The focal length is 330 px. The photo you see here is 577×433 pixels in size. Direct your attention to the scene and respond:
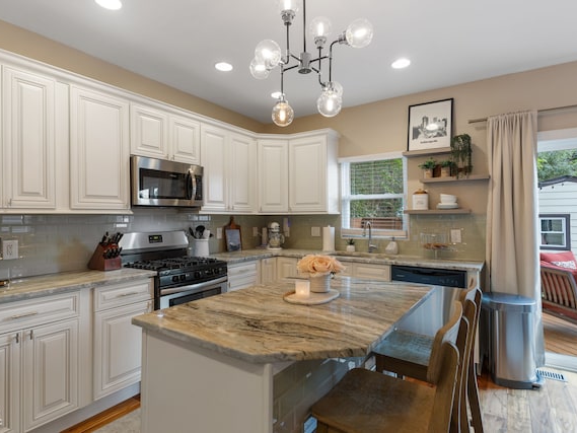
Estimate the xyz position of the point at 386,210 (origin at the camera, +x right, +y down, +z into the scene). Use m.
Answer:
(1.19, -0.07, 4.00)

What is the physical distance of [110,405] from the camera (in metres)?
2.43

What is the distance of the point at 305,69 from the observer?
172 centimetres

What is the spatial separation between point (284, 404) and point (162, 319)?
0.61m

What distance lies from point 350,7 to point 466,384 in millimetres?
2403

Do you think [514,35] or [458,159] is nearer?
[514,35]

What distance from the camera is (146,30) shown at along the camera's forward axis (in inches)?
95.4

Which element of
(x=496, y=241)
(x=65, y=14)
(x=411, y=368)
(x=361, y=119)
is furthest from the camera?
(x=361, y=119)

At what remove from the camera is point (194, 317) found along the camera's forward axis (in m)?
1.44

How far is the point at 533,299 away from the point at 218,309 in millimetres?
2859

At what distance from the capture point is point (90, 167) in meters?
2.51

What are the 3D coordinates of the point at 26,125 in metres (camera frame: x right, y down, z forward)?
(-1.77, -0.62, 2.17)

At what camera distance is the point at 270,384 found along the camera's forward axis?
3.57ft

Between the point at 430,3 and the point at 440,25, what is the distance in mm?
311

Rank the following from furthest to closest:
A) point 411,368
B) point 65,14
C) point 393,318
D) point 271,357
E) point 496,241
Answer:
point 496,241, point 65,14, point 411,368, point 393,318, point 271,357

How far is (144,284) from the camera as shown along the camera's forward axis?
8.37 ft

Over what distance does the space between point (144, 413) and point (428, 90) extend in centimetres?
382

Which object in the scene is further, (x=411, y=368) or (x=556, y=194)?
(x=556, y=194)

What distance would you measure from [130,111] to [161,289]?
1536 millimetres

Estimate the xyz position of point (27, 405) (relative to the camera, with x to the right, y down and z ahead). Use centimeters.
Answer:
(-157, 114, 194)

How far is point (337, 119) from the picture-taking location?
425 centimetres

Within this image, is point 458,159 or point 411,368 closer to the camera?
point 411,368

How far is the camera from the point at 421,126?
3660 mm
